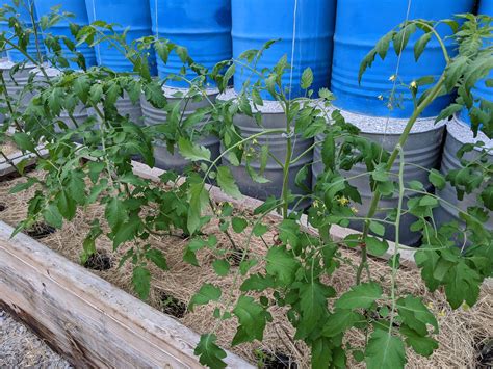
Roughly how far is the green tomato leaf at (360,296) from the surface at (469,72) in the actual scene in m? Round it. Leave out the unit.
0.6
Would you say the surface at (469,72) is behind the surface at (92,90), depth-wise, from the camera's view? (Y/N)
N
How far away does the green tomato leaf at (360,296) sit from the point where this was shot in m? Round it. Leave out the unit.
1.6
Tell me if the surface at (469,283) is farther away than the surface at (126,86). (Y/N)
N
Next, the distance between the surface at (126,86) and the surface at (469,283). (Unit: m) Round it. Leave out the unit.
1.3
